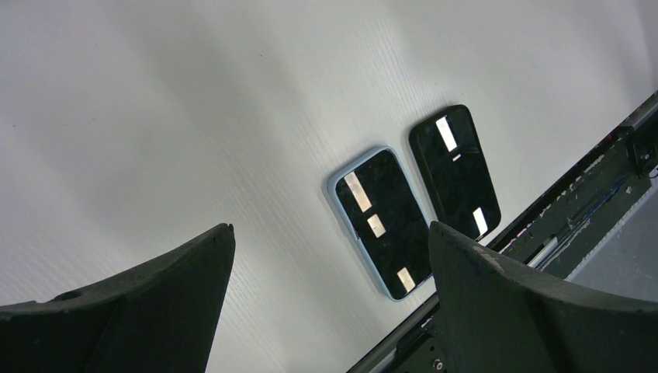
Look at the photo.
Q: Must the end effector translate rightward to align with the phone at (371, 192)?
A: yes
Q: Along the gripper's pointing direction, how far is the fingertip plane from the phone at (371, 192) (inches)?
A: Looks like 4.5 inches.
